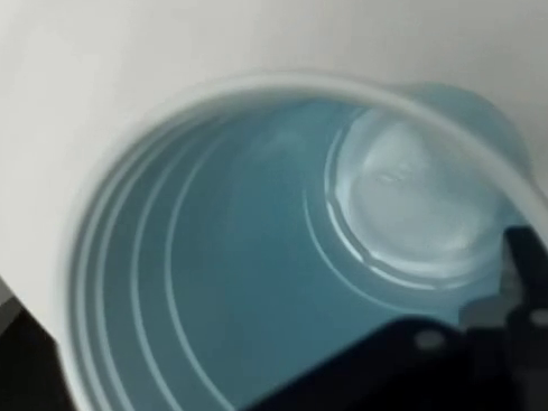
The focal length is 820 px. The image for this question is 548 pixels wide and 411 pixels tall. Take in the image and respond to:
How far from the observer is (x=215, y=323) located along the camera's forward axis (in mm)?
214

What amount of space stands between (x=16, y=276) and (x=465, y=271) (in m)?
0.286

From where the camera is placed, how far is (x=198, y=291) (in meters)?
0.214

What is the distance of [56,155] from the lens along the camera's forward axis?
41.6 cm

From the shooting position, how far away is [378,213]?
0.251 m

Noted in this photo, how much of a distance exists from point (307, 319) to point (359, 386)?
0.403 feet

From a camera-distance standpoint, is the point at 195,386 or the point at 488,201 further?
the point at 488,201

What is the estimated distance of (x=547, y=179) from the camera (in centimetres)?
32.4

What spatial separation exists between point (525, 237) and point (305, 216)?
0.099 metres

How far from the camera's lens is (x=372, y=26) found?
12.90 inches

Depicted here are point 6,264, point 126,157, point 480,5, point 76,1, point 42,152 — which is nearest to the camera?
point 126,157

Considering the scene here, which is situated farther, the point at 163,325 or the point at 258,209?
the point at 258,209

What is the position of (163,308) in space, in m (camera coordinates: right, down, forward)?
(-0.026, 0.025, 0.204)

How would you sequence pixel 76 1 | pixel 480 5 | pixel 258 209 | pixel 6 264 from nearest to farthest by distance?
pixel 258 209, pixel 480 5, pixel 76 1, pixel 6 264

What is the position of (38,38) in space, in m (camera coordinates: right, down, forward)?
(-0.106, -0.076, 0.393)

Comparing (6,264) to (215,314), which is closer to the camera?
(215,314)

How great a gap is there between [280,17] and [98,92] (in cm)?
10.0

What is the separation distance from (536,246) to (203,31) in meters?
0.237

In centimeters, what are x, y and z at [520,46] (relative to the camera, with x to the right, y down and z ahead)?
(9.5, -6.2, 30.7)

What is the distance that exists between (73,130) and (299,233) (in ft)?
0.646

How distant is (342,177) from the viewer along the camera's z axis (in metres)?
0.252

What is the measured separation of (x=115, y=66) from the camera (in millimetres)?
383

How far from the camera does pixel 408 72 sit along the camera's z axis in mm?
329
